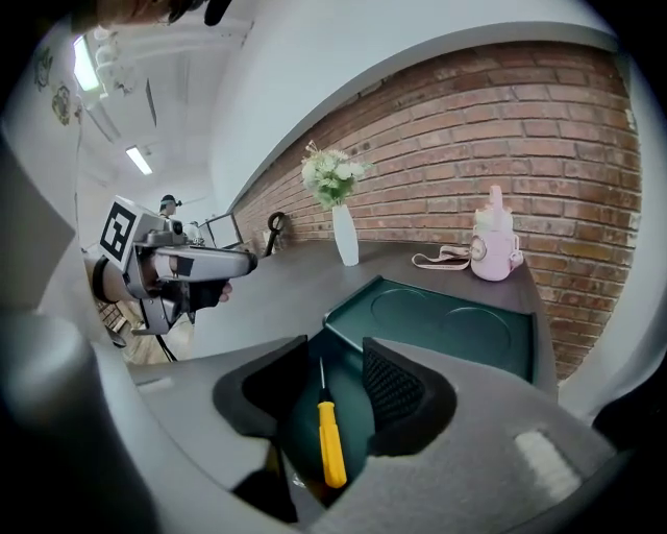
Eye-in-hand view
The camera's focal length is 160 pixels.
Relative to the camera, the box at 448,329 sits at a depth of 5.9 inches.
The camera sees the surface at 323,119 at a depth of 25.7 inches.
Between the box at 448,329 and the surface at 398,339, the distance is 2.4 inches.
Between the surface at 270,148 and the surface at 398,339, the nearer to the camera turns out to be the surface at 398,339.
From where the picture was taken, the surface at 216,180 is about 100.9 inches away.
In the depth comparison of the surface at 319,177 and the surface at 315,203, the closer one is the surface at 319,177.
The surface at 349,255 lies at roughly 21.2 inches from the camera.
